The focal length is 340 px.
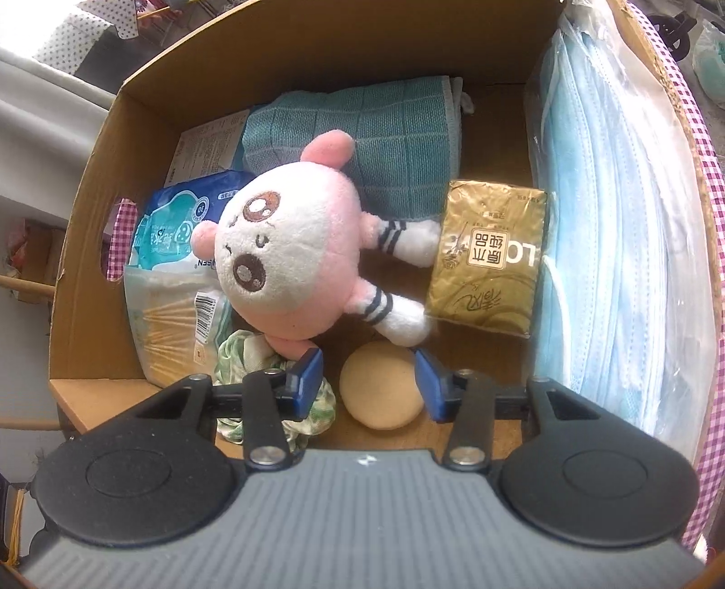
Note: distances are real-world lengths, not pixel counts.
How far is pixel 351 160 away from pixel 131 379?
0.298m

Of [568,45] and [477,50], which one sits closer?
[568,45]

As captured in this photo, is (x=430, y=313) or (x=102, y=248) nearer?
(x=430, y=313)

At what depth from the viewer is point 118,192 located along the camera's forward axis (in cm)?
25.4

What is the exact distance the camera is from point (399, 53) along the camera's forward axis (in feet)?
0.622

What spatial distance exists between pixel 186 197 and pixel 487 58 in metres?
0.253

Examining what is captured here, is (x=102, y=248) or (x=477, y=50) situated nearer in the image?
(x=477, y=50)

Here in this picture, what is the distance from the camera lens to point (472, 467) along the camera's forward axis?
55 millimetres

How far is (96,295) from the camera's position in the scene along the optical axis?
24.0cm

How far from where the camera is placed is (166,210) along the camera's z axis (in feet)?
0.836

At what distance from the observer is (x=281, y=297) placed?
0.159m

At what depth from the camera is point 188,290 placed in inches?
9.08

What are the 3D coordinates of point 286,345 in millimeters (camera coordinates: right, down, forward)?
(-46, 37, 181)

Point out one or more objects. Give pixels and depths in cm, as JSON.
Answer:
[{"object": "round sponge", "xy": [381, 392], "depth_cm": 19.0}]

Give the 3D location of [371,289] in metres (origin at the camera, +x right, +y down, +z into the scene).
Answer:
(0.001, 0.005, 0.176)

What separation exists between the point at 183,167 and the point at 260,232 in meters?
0.207

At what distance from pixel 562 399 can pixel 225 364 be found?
0.585ft

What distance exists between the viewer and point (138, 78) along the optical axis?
21.5cm
